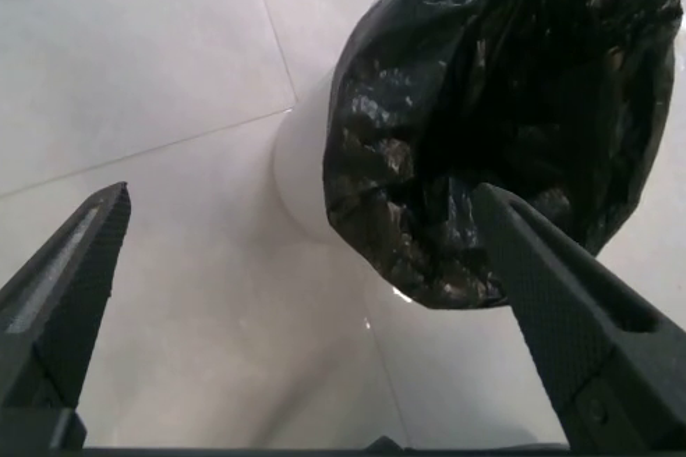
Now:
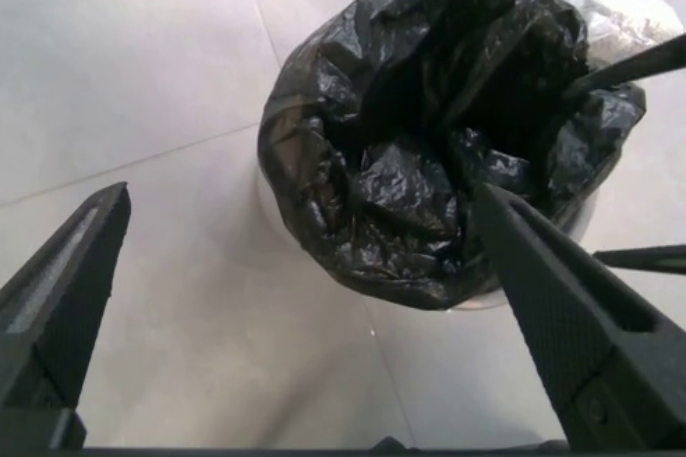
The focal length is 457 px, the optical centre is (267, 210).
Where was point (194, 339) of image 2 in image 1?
[192, 335]
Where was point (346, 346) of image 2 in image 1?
[344, 343]
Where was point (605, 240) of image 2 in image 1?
hidden
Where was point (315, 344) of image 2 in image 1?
[314, 342]
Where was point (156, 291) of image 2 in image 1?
[154, 287]
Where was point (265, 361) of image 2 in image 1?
[263, 358]
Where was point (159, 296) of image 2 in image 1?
[157, 291]
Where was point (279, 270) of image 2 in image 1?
[279, 267]
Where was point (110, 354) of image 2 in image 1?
[106, 350]
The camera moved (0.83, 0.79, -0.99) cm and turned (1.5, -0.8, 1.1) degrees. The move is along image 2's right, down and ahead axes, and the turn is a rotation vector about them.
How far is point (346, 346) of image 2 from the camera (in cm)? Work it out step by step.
Same point in image 1: (344, 343)
Lens distortion: small
Without the rotation = (344, 343) rotated by (-1.5, 0.8, -1.1) degrees = (354, 355)
Disparity in y = 355 - 346 = 9 px, too small to triangulate
Depth ≈ 54.8 cm
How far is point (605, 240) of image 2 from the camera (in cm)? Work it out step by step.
Same point in image 1: hidden, so can't triangulate
Depth ≈ 62.7 cm
